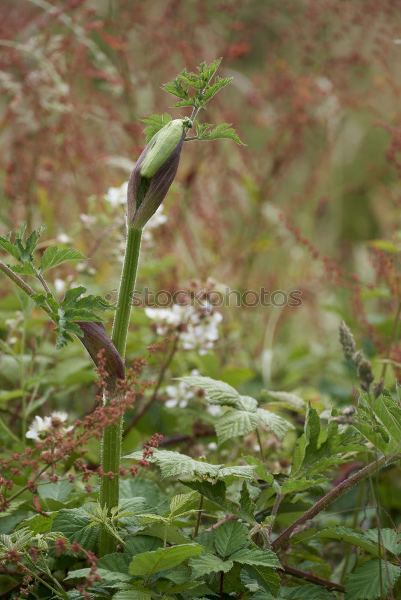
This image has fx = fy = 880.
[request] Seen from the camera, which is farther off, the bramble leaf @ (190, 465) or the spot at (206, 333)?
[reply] spot at (206, 333)
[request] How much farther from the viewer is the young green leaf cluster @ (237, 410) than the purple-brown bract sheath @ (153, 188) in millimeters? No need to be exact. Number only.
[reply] 118
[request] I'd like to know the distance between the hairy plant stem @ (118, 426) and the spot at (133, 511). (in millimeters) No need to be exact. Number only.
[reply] 66
